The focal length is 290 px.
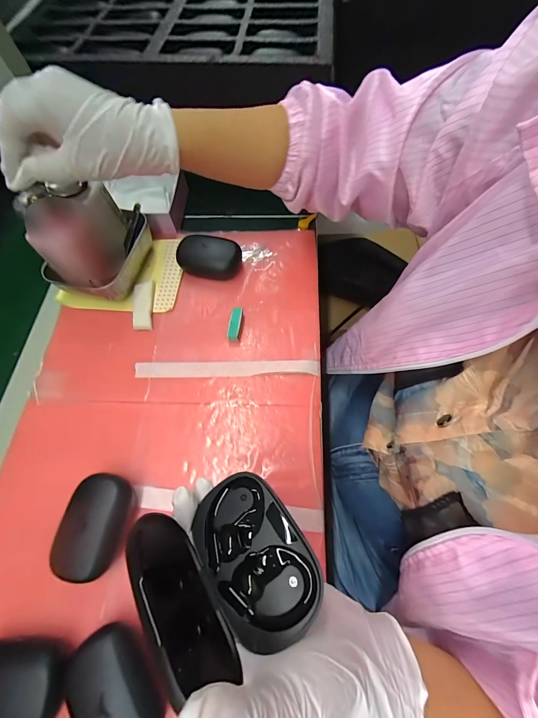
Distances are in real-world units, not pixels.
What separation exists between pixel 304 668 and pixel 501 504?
133 millimetres

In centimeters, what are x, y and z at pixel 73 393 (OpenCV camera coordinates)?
(-23.2, 4.1, 34.2)

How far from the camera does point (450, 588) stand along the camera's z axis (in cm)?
18.6

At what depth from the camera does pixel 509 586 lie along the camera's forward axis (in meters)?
0.156

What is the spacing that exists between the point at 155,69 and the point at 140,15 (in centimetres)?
12.7

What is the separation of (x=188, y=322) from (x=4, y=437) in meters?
0.238

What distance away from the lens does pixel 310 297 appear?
0.390 meters

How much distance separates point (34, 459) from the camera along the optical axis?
1.025ft

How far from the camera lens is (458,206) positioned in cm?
23.2

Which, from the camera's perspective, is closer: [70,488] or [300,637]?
[300,637]

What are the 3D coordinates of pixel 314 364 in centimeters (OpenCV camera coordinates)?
(5.5, 0.7, 34.7)

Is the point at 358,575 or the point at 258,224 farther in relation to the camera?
the point at 258,224

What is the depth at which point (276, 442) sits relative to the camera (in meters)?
0.311

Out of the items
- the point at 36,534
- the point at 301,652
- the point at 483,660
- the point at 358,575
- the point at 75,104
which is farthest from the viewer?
the point at 358,575

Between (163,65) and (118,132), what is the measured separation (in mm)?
198

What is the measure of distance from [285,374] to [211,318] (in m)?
0.122

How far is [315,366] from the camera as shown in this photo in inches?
13.63

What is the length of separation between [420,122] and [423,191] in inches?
1.93

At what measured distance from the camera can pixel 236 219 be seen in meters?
0.462

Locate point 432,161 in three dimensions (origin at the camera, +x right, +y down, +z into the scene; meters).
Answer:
(0.129, -0.155, 0.228)

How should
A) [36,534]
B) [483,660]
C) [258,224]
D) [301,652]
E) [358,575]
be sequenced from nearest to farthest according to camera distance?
[301,652], [483,660], [36,534], [358,575], [258,224]

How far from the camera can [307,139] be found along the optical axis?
258 millimetres
